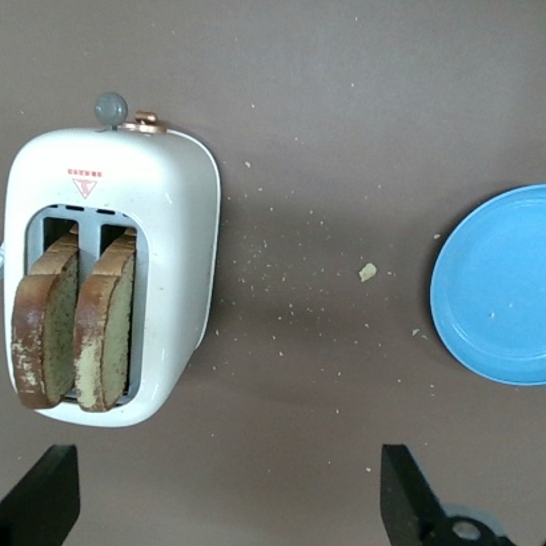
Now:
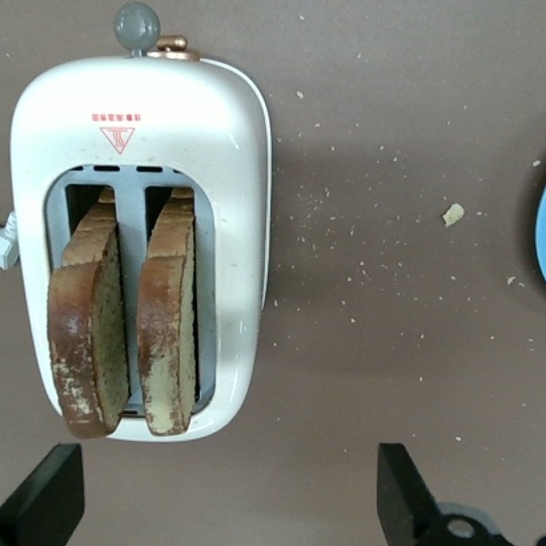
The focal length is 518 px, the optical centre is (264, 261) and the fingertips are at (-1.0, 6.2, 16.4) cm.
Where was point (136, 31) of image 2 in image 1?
[110, 112]
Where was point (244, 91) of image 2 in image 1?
[186, 161]
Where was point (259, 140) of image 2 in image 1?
[191, 199]
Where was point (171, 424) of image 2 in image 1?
[94, 400]
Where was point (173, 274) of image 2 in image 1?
[106, 287]
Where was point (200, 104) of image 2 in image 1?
[145, 169]
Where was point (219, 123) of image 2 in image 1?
[158, 184]
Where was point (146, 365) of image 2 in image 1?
[78, 350]
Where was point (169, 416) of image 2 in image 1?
[93, 392]
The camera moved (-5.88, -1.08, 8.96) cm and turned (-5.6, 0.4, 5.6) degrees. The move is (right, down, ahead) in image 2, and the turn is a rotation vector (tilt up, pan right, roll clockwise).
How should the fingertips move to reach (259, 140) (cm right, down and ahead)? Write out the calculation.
Same point in image 1: (191, 199)
Lens distortion: small
With the camera's turn undone = (191, 199) rotated by (5.6, -0.4, -5.6) degrees = (178, 155)
Parallax in x = 178 - 259 = -81 px
Pixels from centre = 178 - 264 = -86 px
Depth = (focal length * move right - pixels from centre * move ahead) / parallax = (518 * (-5.88) - (-86) * 8.96) / (-81) = (-3045.84 - (-770.56)) / (-81) = -2275.28 / (-81) = 28.1 cm
Right of the camera = (x - centre x) * depth / focal length = (259 - 264) * 28.1 / 518 = -0.3 cm
Down from the camera = (y - centre y) * depth / focal length = (140 - 261) * 28.1 / 518 = -6.6 cm
Offset = (right, down, depth) - fingertips = (-0.3, -6.6, 28.1) - (-1.0, 6.2, 16.4) = (0.7, -12.8, 11.7) cm
Would closing now pinch that exact spot? no
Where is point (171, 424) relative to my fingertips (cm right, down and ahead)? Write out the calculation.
Same point in image 1: (94, 400)
Lens distortion: small
With the camera's turn undone = (94, 400) rotated by (5.6, -0.4, -5.6) degrees = (106, 363)
Parallax in x = 106 - 171 = -65 px
Pixels from centre = 106 - 264 = -158 px
Depth = (focal length * move right - pixels from centre * move ahead) / parallax = (518 * (-5.88) - (-158) * 8.96) / (-65) = (-3045.84 - (-1415.68)) / (-65) = -1630.16 / (-65) = 25.1 cm
Right of the camera = (x - centre x) * depth / focal length = (171 - 264) * 25.1 / 518 = -4.5 cm
Down from the camera = (y - centre y) * depth / focal length = (424 - 261) * 25.1 / 518 = 7.9 cm
Offset = (right, down, depth) - fingertips = (-4.5, 7.9, 25.1) - (-1.0, 6.2, 16.4) = (-3.5, 1.7, 8.7) cm
Would closing now pinch that exact spot? no
